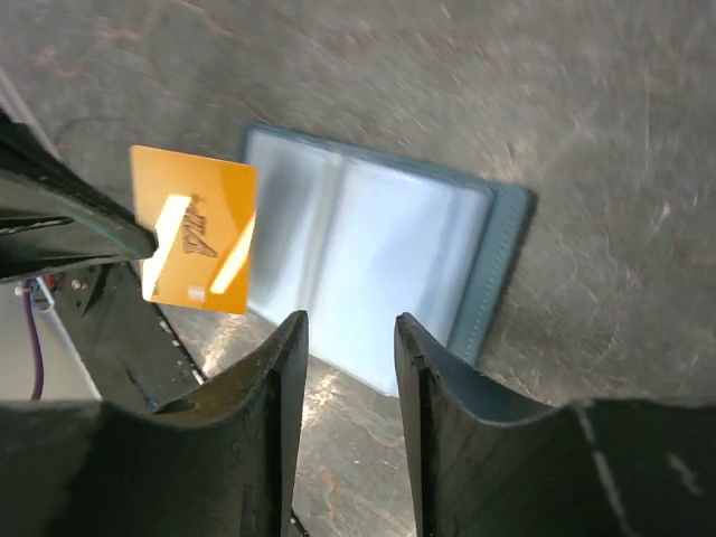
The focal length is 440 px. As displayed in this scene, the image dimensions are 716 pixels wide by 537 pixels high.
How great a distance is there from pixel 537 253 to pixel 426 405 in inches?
4.10

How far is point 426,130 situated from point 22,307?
1.528ft

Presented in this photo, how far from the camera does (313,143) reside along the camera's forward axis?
21.6 cm

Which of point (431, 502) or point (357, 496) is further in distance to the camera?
point (357, 496)

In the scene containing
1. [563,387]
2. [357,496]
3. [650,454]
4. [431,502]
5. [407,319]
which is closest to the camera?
[650,454]

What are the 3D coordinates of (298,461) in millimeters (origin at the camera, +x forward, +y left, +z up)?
(251, 33, -110)

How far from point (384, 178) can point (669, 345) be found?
0.399 ft

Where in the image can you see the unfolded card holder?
(369, 262)

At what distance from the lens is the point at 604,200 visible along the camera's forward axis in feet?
0.51

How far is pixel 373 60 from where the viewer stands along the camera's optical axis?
0.20 meters

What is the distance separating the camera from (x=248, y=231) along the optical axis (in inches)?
7.86

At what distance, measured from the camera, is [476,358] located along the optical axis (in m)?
0.18

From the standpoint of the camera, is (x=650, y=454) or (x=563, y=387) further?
(x=563, y=387)

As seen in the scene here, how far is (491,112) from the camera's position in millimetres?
174

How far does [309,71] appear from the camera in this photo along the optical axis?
0.22m

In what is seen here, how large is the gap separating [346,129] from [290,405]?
0.15m

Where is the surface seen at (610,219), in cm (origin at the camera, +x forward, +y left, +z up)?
(15.4, -9.0, 1.8)

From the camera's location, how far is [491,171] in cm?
17.6

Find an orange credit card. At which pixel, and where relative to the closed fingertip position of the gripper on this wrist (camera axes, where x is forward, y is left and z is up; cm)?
[196,246], offset (5.5, 7.3, 2.9)
